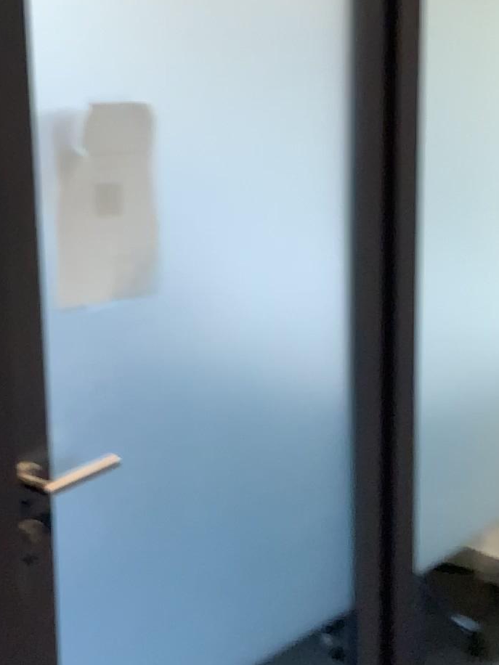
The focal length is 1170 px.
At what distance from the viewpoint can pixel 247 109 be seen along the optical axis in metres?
1.86

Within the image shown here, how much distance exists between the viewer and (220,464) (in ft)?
6.50

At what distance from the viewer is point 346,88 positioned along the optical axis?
2153 mm

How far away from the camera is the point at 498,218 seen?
2564 millimetres

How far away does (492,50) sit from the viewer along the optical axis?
2.73 m

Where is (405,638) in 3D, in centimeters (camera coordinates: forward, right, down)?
(239, 32, 62)

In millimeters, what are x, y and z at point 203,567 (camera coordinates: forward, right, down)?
(2012, -77, 398)

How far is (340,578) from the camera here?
2394 millimetres

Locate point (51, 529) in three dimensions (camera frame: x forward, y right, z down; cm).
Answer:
(172, -29, 28)

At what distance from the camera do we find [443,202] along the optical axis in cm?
250

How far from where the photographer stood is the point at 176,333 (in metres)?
1.84

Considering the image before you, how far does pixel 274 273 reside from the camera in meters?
2.00
